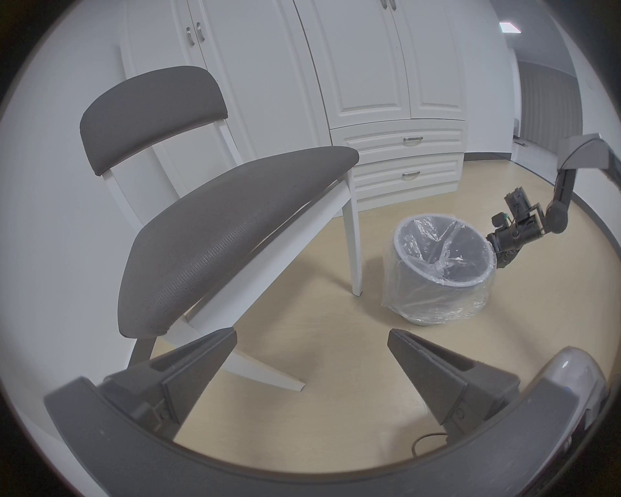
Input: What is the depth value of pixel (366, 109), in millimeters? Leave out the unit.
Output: 558
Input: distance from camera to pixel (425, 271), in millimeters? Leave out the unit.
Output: 300
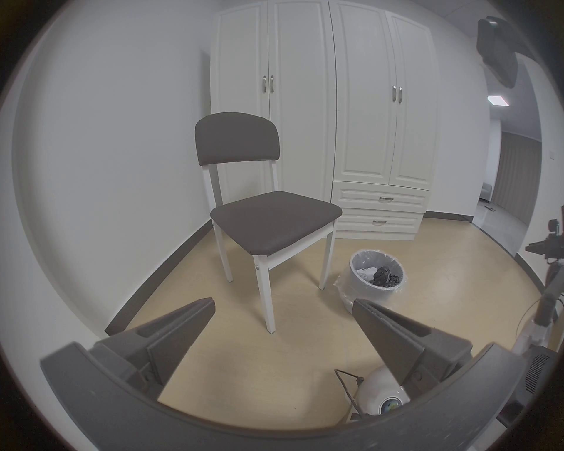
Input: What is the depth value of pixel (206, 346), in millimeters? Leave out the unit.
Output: 467
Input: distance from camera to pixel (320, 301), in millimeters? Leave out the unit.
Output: 669
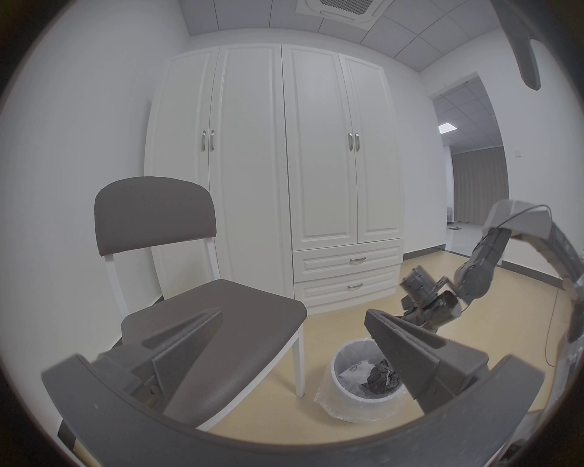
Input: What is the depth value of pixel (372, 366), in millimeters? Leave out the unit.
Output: 371
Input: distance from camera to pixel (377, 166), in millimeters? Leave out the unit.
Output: 852
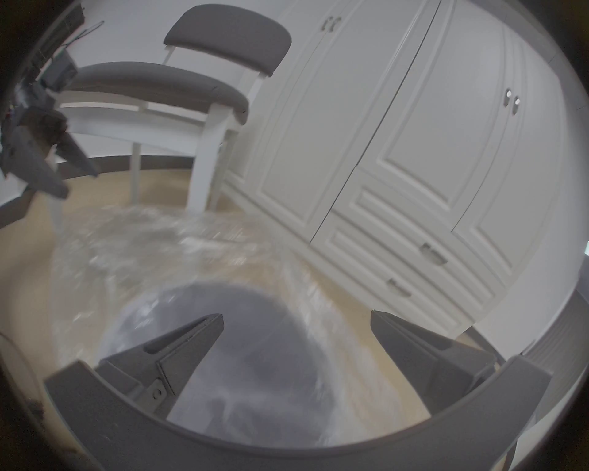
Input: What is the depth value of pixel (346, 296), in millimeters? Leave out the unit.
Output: 631
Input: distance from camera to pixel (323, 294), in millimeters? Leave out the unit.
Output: 578
